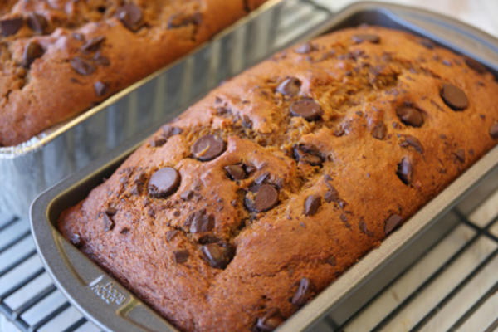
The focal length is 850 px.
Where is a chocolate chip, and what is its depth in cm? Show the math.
Position in the image: (207, 148)
Edges: (192, 153), (224, 142)
Size in pixels = sqrt((224 - 192)^2 + (153 - 142)^2) = 34 px
True size: about 1.3 cm
Depth = focal length * true size / size in pixels = 850 * 1.3 / 34 = 32.5 cm
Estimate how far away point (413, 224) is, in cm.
30.8
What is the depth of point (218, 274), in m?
0.297
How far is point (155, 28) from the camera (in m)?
0.401
